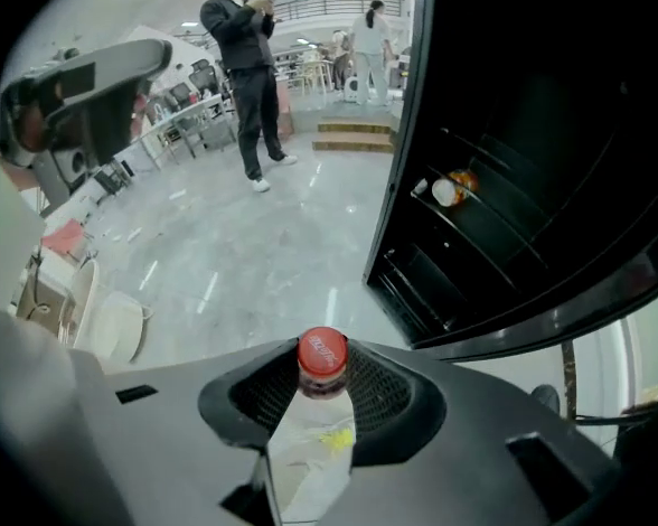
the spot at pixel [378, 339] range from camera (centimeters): 66.0
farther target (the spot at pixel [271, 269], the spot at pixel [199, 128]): spot at pixel [199, 128]
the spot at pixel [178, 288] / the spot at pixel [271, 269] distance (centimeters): 61.4
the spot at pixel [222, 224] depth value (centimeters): 107.2
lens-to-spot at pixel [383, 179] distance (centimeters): 128.3
